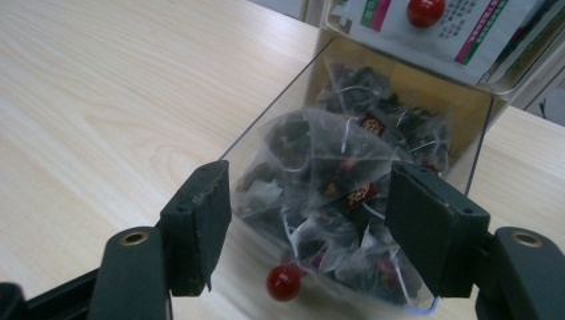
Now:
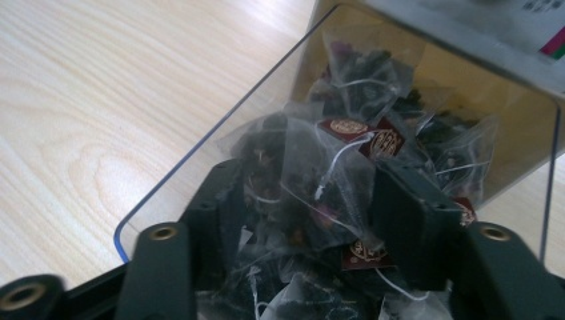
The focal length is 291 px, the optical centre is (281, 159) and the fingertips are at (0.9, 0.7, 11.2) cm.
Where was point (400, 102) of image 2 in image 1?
[383, 102]
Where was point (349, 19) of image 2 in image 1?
[341, 47]
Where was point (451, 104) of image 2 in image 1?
[419, 102]
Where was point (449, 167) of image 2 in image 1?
[421, 145]
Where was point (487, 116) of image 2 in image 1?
[445, 108]
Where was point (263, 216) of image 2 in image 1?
[289, 181]
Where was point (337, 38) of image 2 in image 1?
[334, 60]
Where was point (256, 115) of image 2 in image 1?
[280, 112]
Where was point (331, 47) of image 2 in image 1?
[330, 67]
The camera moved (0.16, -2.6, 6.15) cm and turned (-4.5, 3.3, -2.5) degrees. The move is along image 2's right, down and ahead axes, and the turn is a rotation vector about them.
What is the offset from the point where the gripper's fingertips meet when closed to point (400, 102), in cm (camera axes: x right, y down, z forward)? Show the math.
Same point in image 1: (383, 102)
Lens distortion: small
Without the rotation = (383, 102) rotated by (4.5, -3.3, 2.5) degrees = (369, 83)
Disparity in x = 369 - 400 = -31 px
Pixels from centre = 369 - 281 = 88 px
Depth = (focal length · move right - pixels from centre · move ahead) / disparity = (291 · 0.16 - 88 · 6.15) / (-31) = (46.56 - 541.2) / (-31) = -494.64 / (-31) = 16.0 cm
Right of the camera = (x - centre x) · depth / focal length = (400 - 281) · 16.0 / 291 = 6.5 cm
Down from the camera = (y - centre y) · depth / focal length = (102 - 159) · 16.0 / 291 = -3.1 cm
From the fingertips = (right, down, depth) - fingertips = (6.5, -3.1, 16.0) - (0.9, 0.7, 11.2) = (5.6, -3.8, 4.8) cm
Between the fingers? no
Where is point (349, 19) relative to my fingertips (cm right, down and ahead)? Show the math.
Same point in image 1: (341, 47)
Lens distortion: small
Without the rotation = (341, 47) rotated by (4.5, -3.3, 2.5) degrees = (331, 24)
Disparity in x = 331 - 349 = -18 px
Pixels from centre = 331 - 281 = 50 px
Depth = (focal length · move right - pixels from centre · move ahead) / disparity = (291 · 0.16 - 50 · 6.15) / (-18) = (46.56 - 307.5) / (-18) = -260.94 / (-18) = 14.5 cm
Right of the camera = (x - centre x) · depth / focal length = (349 - 281) · 14.5 / 291 = 3.4 cm
Down from the camera = (y - centre y) · depth / focal length = (19 - 159) · 14.5 / 291 = -7.0 cm
From the fingertips = (right, down, depth) - fingertips = (3.4, -7.0, 14.5) - (0.9, 0.7, 11.2) = (2.5, -7.7, 3.3) cm
Between the fingers? no
